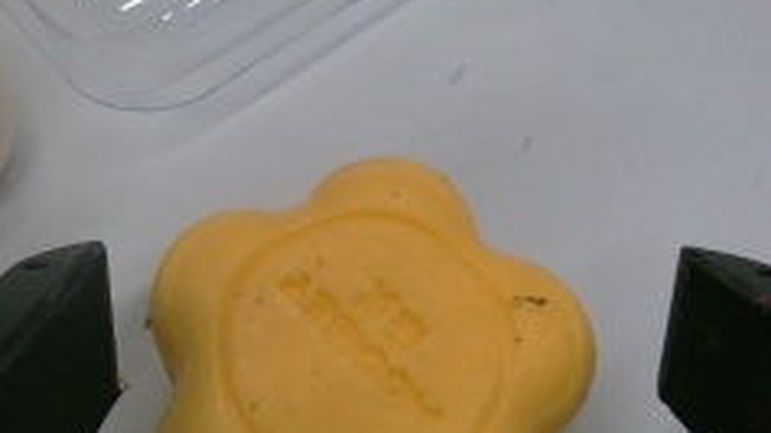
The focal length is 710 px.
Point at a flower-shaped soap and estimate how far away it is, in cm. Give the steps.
Location: (369, 379)
Endpoints: (149, 327), (564, 423)
Size in the image = √((564 − 149)² + (423 − 327)²) = 426 px
True size ≈ 5.8 cm
Depth = focal length × true size ÷ size in the image = 710 × 5.8 ÷ 426 = 9.7 cm
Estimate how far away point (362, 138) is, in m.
0.15
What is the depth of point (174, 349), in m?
0.10
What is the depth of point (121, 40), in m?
0.16
